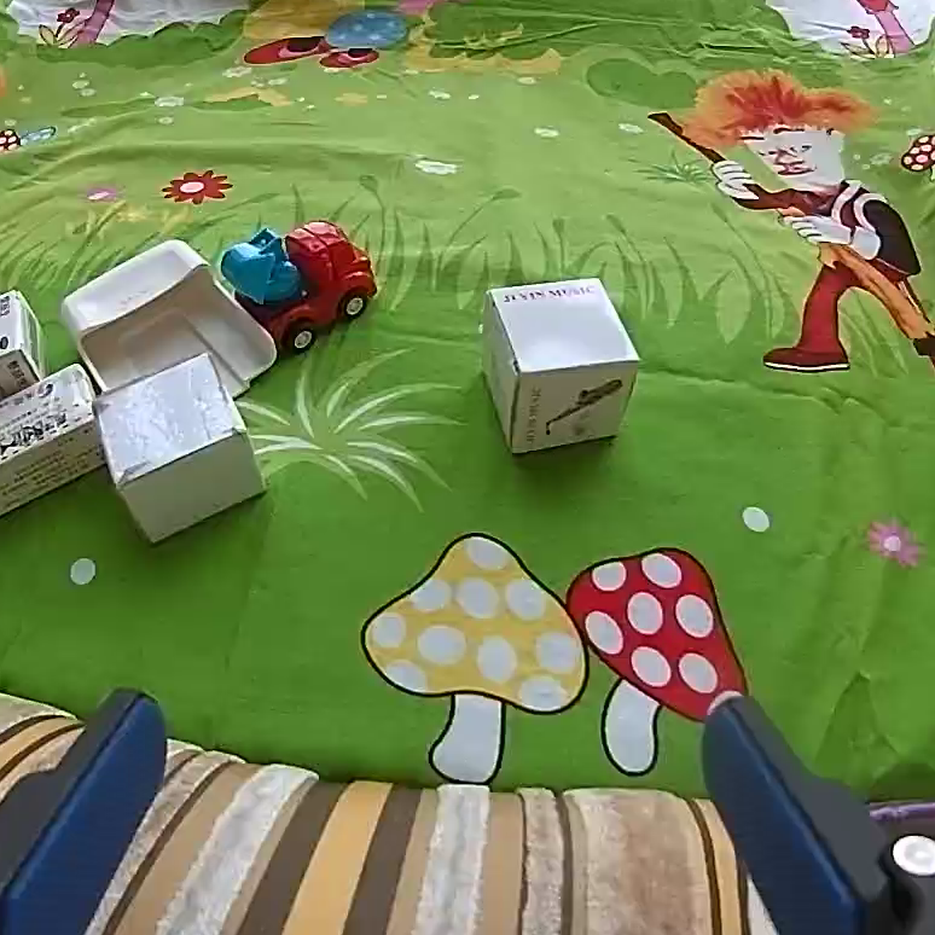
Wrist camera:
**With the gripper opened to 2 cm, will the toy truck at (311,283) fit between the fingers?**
no

